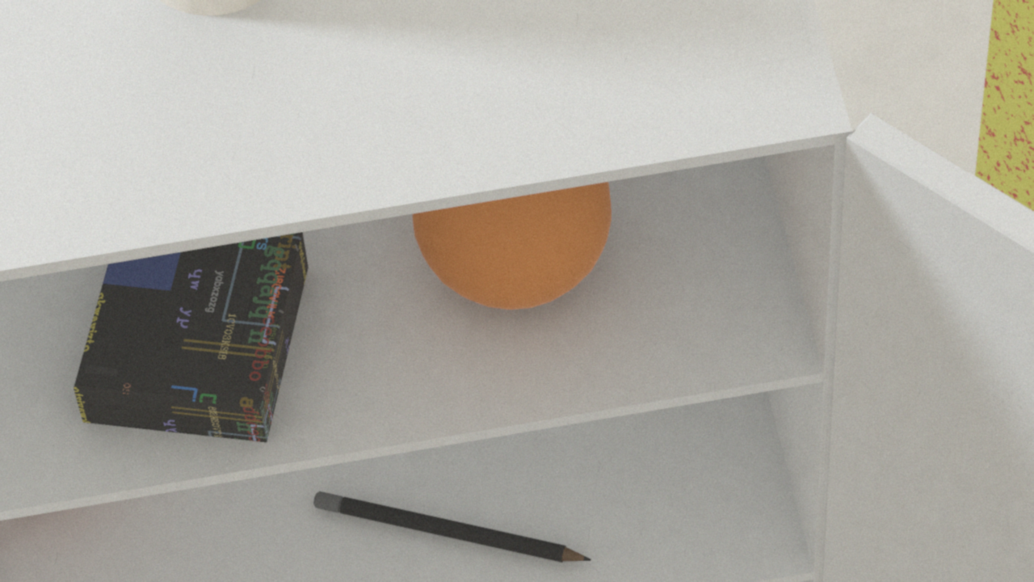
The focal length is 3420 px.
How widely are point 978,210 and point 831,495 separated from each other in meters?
0.234

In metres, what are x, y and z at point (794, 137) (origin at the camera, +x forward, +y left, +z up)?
(1.165, -0.094, 0.052)

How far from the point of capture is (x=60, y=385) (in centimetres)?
129.6

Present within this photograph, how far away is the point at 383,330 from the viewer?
130.4 cm

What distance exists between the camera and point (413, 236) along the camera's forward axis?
132.9cm

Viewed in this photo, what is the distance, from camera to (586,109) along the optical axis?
1176mm

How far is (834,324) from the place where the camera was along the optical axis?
4.125 ft

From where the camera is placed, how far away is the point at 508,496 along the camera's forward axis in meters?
1.429

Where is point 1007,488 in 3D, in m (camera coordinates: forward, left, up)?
(1.250, -0.179, -0.072)

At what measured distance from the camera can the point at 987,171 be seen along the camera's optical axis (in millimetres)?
2173

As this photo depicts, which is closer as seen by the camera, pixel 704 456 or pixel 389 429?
pixel 389 429

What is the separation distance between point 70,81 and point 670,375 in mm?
255

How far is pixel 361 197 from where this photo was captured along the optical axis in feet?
3.800

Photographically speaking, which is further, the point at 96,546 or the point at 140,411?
the point at 96,546

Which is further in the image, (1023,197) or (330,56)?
(1023,197)

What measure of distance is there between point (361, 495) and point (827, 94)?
346 mm

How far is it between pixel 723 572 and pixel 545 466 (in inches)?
3.56

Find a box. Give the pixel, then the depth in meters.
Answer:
[194,339], 1.275 meters
